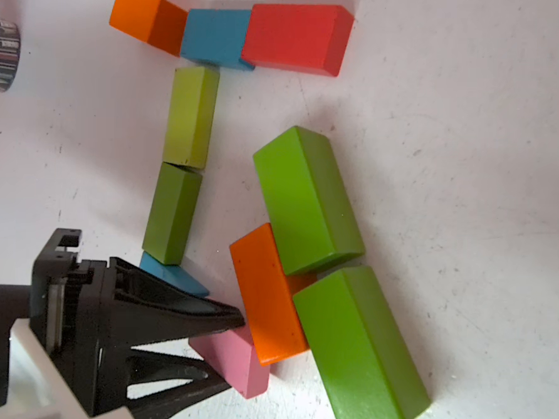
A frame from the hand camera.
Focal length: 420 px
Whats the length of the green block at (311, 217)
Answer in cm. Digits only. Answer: 6.3
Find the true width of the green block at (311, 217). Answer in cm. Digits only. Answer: 3.8
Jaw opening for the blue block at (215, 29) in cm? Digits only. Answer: 3.3
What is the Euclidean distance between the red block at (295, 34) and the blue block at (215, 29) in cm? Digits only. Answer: 6.5
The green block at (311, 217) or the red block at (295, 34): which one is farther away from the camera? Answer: red block
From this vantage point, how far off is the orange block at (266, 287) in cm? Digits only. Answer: 20.7
